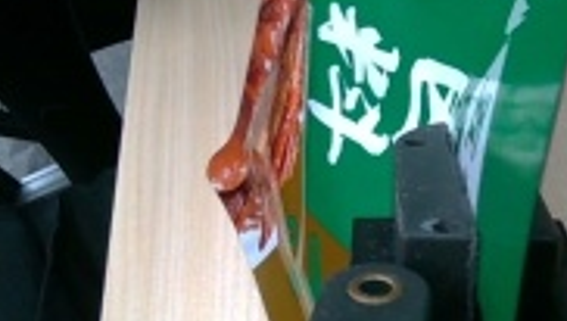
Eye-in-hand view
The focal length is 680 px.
The depth of the point at x=7, y=197 exceeds that of the point at x=362, y=132 by 132.8cm.
Between the point at x=191, y=29 and the point at x=422, y=163, the one that lies farther from the camera is the point at x=191, y=29.
Measured from the camera, the closer of the point at x=213, y=306 and the point at x=216, y=70 is the point at x=213, y=306.
The range from the camera to the point at x=197, y=176 is 28.2cm.
The segment joining the point at x=191, y=29 and the point at x=362, y=132 has a length of 22.3cm.
The Euclidean distance from the point at x=216, y=70 to the point at x=422, y=163 measures 24.0cm.
A straight line from the point at x=197, y=176 to the point at x=213, y=306 would be 6.4cm long.
